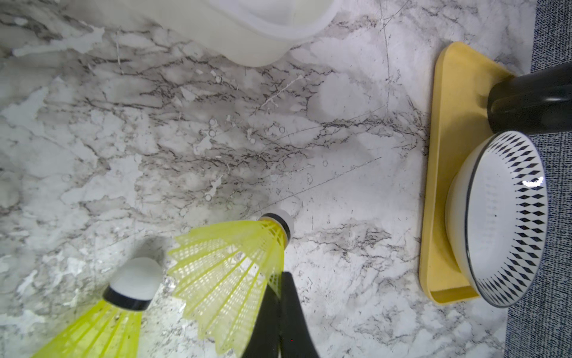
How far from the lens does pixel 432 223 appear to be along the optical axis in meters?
0.235

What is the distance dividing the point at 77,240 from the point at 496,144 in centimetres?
43.2

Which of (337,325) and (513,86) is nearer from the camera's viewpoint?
(337,325)

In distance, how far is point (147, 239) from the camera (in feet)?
0.466

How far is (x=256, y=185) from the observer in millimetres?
172

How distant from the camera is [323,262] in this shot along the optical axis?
0.196m

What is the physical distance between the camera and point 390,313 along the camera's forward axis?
22.8cm

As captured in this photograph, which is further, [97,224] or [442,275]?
[442,275]

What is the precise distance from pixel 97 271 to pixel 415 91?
34.9 cm

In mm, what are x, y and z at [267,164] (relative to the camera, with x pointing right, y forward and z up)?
(-9, 176, 8)

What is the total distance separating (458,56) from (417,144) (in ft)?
0.450

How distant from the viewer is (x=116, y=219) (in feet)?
0.444

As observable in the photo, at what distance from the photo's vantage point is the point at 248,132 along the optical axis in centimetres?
17.0

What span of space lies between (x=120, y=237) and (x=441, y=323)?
373 mm

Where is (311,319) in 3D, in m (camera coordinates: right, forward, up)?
(0.031, 0.190, -0.129)

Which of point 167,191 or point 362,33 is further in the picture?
point 362,33

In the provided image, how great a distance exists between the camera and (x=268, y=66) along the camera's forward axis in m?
0.176

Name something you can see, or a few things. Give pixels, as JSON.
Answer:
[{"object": "shuttlecock", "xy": [235, 267]}]
